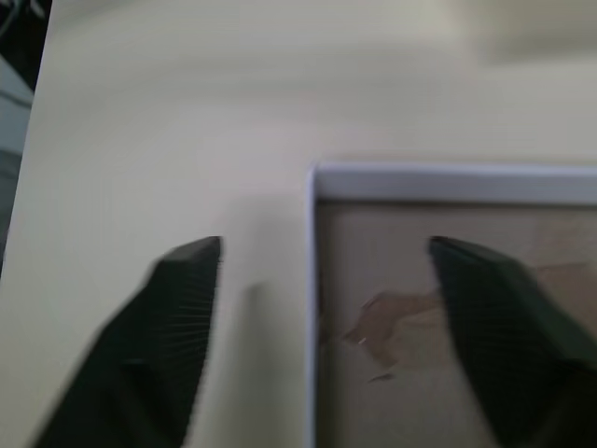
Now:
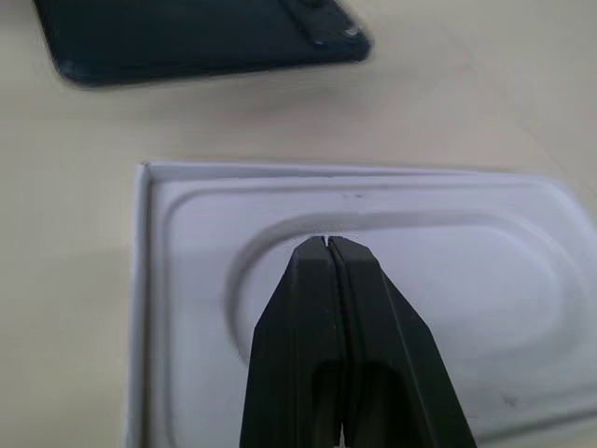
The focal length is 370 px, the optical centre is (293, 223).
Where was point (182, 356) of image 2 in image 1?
[432, 73]
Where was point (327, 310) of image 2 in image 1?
on the gripper
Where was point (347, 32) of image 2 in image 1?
out of view
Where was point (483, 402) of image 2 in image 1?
out of view
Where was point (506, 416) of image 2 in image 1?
out of view
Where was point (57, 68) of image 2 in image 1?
out of view
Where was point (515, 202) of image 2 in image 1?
out of view
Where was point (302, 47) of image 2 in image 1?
out of view
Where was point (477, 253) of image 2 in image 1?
out of view
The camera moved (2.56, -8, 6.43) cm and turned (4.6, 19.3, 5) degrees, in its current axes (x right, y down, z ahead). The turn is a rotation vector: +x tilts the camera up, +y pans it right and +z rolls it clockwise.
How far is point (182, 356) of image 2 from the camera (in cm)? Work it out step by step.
Match in image 1: (432, 73)
Lens distortion: small
With the camera's turn undone = (432, 73) rotated by (-4.6, -19.3, -5) degrees = (289, 109)
Parallax in y = 109 - 356 = -247 px
Pixels from centre = 109 - 223 = -114 px
Depth = (focal length * move down - pixels from centre * move ahead) / parallax = (370 * (-8) - (-114) * 6.43) / (-247) = (-2960 - (-733.02)) / (-247) = -2226.98 / (-247) = 9.0 cm
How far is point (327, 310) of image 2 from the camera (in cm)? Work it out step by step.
Match in image 1: it moves with the camera, so can't triangulate
Estimated depth ≈ 6.5 cm
